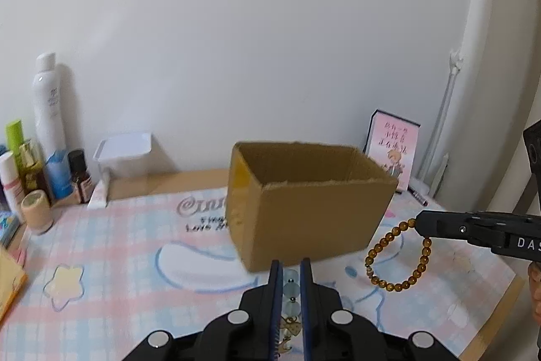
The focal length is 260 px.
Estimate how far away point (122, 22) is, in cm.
25.2
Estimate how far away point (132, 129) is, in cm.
36.5
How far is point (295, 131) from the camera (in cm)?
52.6
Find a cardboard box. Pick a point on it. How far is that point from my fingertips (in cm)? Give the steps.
Where the fingertips would meet: at (293, 274), depth ≈ 13.1 cm
Cardboard box: at (298, 200), depth ≈ 23.9 cm
Forward = object depth − fingertip depth = 23.9 − 13.1 = 10.8 cm
Right of the fingertips ≈ 0.5 cm
Down from the fingertips ≈ -4.1 cm
Total distance = √(forward² + right² + down²) = √(10.8² + 0.5² + (-4.1)²) = 11.6 cm
